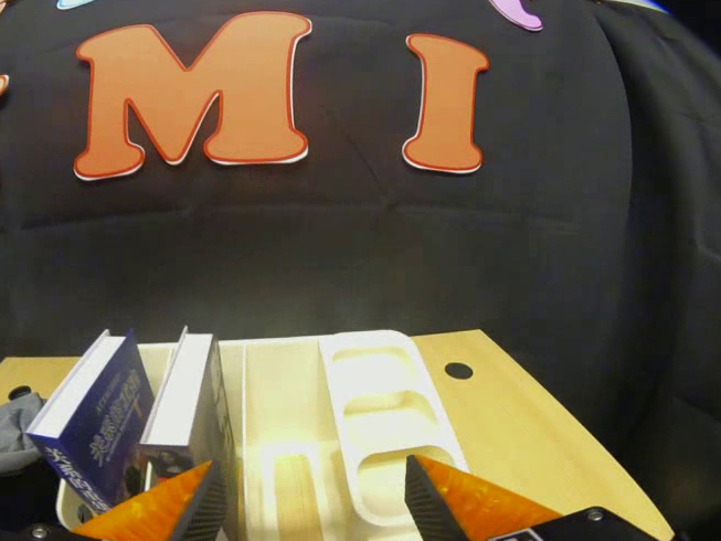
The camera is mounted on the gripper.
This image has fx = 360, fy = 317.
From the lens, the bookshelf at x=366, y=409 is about 0.312 m away.
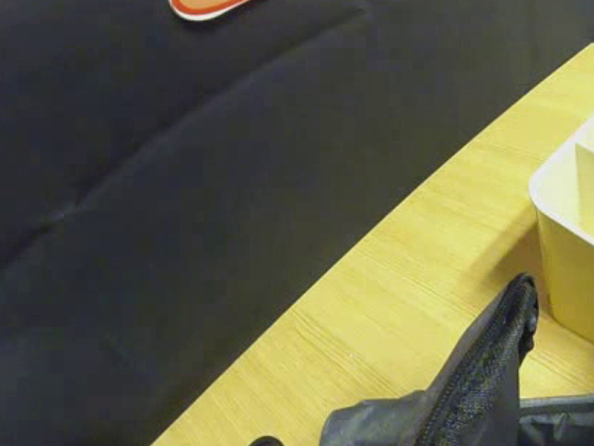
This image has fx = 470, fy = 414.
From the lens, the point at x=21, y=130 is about 0.311 m away.
